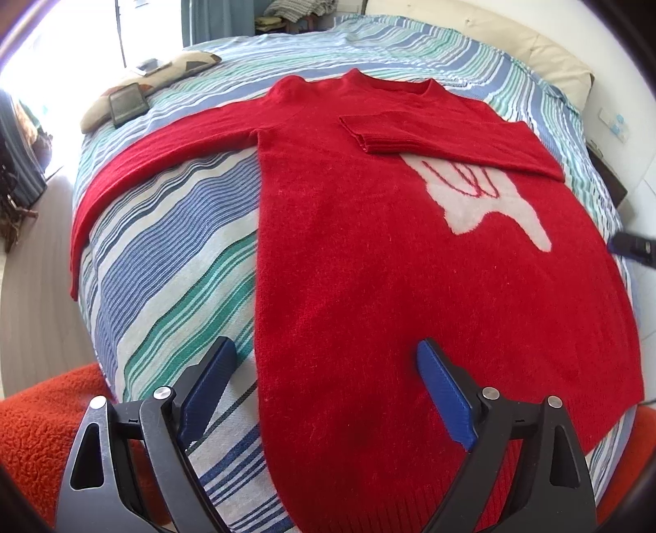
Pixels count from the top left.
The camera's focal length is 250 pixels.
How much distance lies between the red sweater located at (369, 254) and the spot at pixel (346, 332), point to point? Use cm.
4.4
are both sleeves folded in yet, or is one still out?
One sleeve is folded across the front and the other is still stretched out.
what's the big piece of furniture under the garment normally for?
Sleeping on
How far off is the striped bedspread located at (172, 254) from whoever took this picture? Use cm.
13.3
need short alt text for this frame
Red sweater laid on a striped bedspread between two grippers
